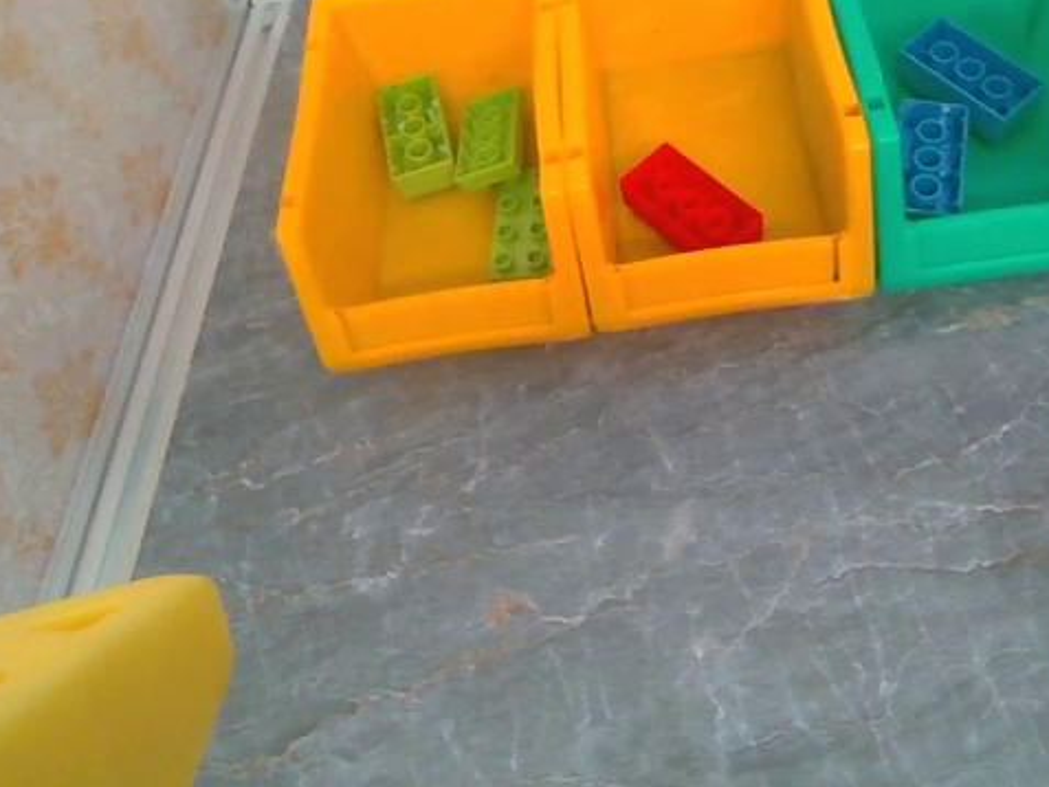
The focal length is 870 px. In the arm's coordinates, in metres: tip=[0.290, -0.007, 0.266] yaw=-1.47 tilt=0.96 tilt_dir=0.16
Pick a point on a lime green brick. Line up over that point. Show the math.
Lime green brick: pixel (491, 132)
Going straight down, the gripper lands at: (724, 731)
Gap right in the picture ≈ -0.104 m
Gap up in the picture ≈ 0.272 m
Picture right, in the arm's axes = (cos(yaw), sin(yaw)) = (cos(-1.47), sin(-1.47)) = (0.101, -0.995)
Picture up, in the arm's axes = (-sin(yaw), cos(yaw)) = (0.995, 0.101)
Move = gap right * picture right + gap up * picture up = -0.104 * (0.101, -0.995) + 0.272 * (0.995, 0.101) = (0.260, 0.131) m
Target = tip + move = (0.290, -0.007) + (0.260, 0.131) = (0.550, 0.124) m
Distance to move = sqrt(0.260^2 + 0.131^2) = 0.291 m
Lined up before moving (within 0.02 m)? 0.291 >= 0.02, so no
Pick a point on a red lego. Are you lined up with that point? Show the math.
Red lego: pixel (682, 203)
Going straight down, the gripper lands at: (724, 731)
Gap right in the picture ≈ -0.008 m
Gap up in the picture ≈ 0.219 m
Picture right, in the arm's axes = (cos(yaw), sin(yaw)) = (cos(-1.47), sin(-1.47)) = (0.101, -0.995)
Picture up, in the arm's axes = (-sin(yaw), cos(yaw)) = (0.995, 0.101)
Move = gap right * picture right + gap up * picture up = -0.008 * (0.101, -0.995) + 0.219 * (0.995, 0.101) = (0.217, 0.030) m
Target = tip + move = (0.290, -0.007) + (0.217, 0.030) = (0.507, 0.023) m
Distance to move = sqrt(0.217^2 + 0.030^2) = 0.219 m
Lined up (within 0.02 m)? 0.219 >= 0.02, so no
